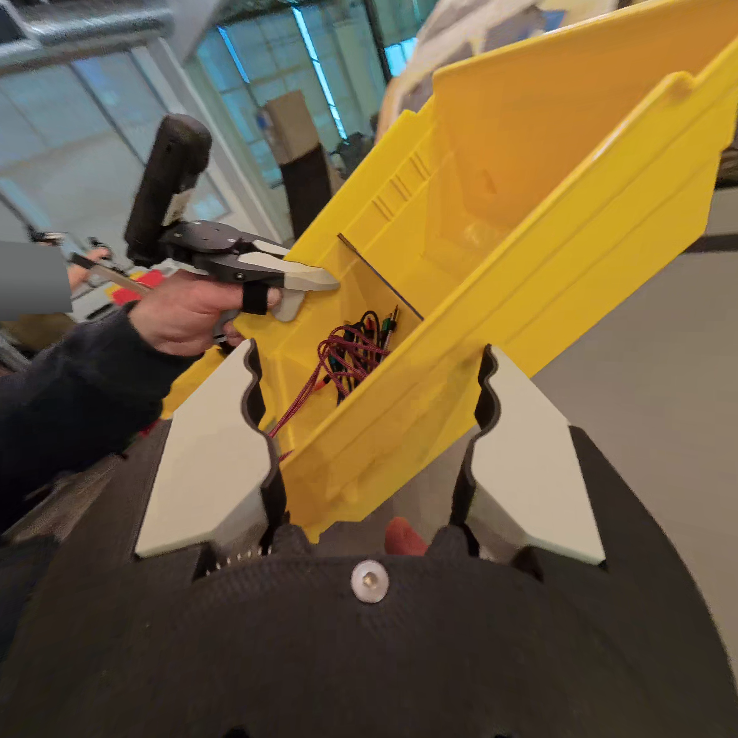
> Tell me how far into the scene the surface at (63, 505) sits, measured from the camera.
roughly 1.906 m
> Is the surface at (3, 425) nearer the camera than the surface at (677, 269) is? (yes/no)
yes
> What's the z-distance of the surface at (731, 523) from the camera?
roughly 0.199 m
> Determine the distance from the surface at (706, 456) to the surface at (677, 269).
roughly 0.272 m
